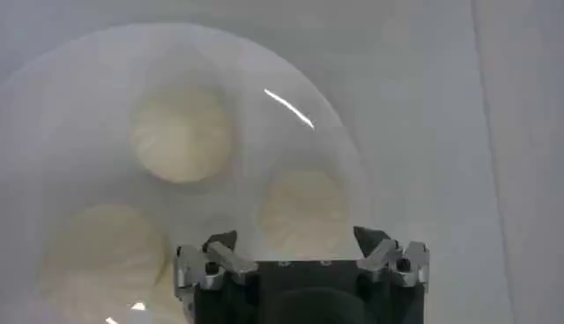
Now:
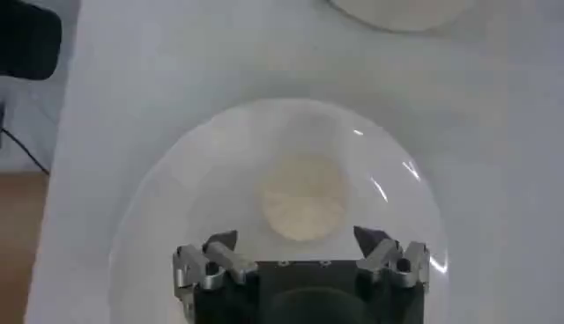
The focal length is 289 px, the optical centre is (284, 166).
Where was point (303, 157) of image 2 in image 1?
[179, 89]
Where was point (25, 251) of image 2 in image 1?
out of view
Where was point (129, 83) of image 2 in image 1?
out of view
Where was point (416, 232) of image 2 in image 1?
[323, 156]
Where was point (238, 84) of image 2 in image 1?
[90, 18]
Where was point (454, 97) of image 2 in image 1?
[348, 16]
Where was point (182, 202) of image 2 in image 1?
[32, 154]
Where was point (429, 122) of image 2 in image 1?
[325, 44]
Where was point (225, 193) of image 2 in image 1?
[88, 140]
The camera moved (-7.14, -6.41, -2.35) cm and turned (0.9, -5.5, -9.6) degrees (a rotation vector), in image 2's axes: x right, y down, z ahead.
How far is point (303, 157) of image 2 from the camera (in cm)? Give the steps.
Match in image 1: (179, 89)
Lens distortion: small
Corrected for the turn = (179, 89) rotated by (-0.9, 5.5, 9.6) degrees = (223, 82)
Shift in x = 223 − 303 = -80 px
Pixels from centre = 223 − 284 = -61 px
Depth = (focal length × move right − pixels from centre × move ahead) / shift = (289 × (-7.14) − (-61) × (-2.35)) / (-80) = (-2063.46 − 143.35) / (-80) = -2206.81 / (-80) = 27.6 cm
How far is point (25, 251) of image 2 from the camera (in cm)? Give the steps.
Match in image 1: out of view, so can't triangulate
Depth by eye ≈ 82.8 cm
